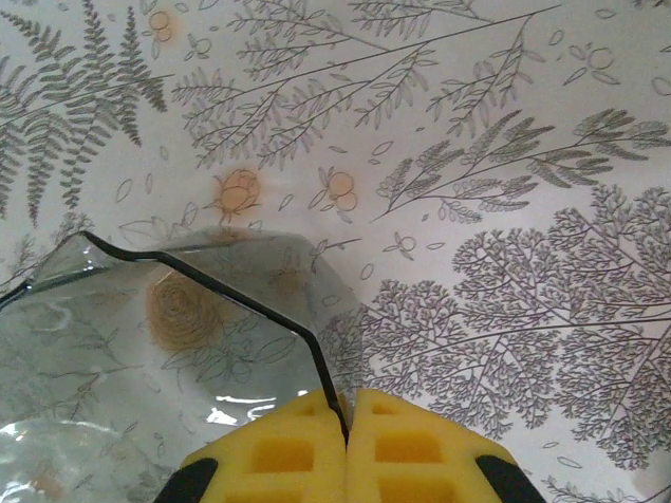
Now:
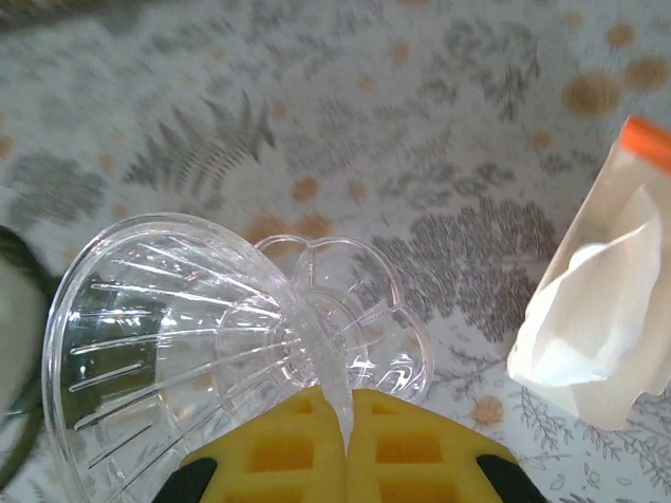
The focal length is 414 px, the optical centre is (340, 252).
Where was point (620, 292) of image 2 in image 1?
out of view
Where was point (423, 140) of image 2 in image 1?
[459, 66]
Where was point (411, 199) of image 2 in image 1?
[445, 197]
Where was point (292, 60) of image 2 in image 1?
out of view
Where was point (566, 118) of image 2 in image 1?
out of view
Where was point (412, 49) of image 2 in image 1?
out of view
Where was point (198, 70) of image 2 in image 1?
out of view
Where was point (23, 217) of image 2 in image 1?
out of view
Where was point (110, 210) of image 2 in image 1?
out of view
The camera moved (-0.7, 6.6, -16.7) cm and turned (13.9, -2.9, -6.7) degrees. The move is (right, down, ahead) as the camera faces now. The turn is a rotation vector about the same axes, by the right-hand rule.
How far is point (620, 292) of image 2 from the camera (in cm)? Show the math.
Same point in image 1: out of view, so can't triangulate
Depth by eye ~ 18.8 cm
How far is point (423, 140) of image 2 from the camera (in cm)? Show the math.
Same point in image 1: (459, 66)
Lens distortion: small
Corrected for the turn = (459, 66) rotated by (-13.9, 2.9, 6.7) degrees = (487, 190)
Parallax in x = 487 - 423 = 64 px
Pixels from centre = 487 - 340 = 147 px
Depth = (focal length * move right - pixels from centre * move ahead) / parallax = (414 * (-0.7) - 147 * (-16.7)) / 64 = (-289.8 - (-2454.9)) / 64 = 2165.1 / 64 = 33.8 cm
